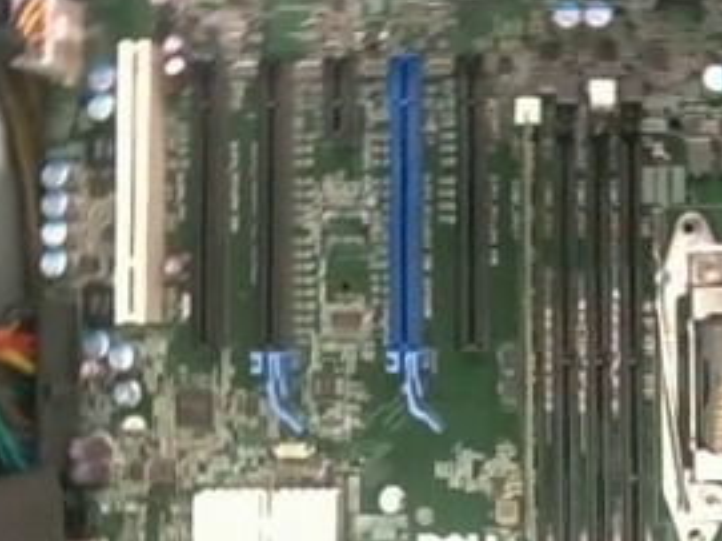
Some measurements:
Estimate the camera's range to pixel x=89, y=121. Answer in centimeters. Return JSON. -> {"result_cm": 34.6}
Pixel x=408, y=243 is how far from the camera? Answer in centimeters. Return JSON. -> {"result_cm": 31.9}
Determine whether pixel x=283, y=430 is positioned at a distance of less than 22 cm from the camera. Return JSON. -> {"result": false}
